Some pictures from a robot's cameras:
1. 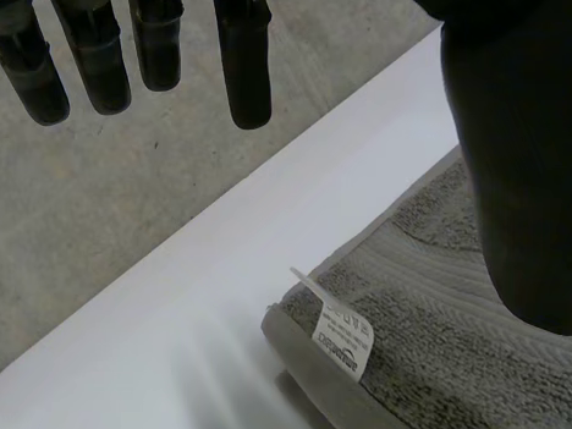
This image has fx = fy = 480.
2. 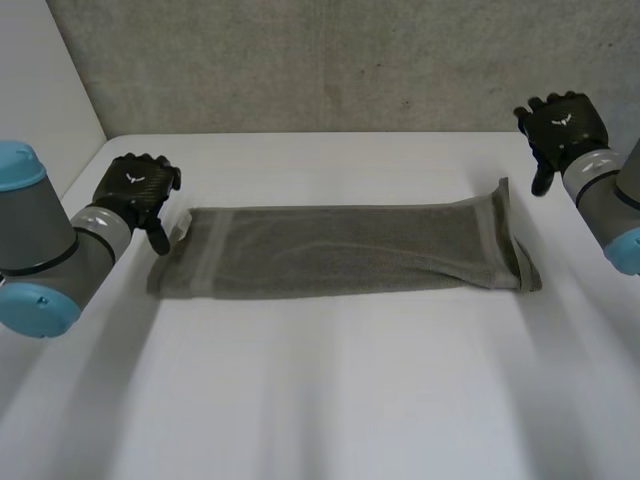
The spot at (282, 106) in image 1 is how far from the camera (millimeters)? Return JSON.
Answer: {"estimate_mm": 628}
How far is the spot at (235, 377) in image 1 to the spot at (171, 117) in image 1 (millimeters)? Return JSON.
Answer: {"estimate_mm": 359}
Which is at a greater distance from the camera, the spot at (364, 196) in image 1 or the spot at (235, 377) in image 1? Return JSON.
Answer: {"estimate": "spot at (364, 196) in image 1"}
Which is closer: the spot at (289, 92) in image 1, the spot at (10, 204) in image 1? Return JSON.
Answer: {"estimate": "spot at (10, 204) in image 1"}
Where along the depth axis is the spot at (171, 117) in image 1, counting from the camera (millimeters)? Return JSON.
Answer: {"estimate_mm": 574}
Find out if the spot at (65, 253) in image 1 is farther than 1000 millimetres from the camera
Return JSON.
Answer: {"estimate": false}
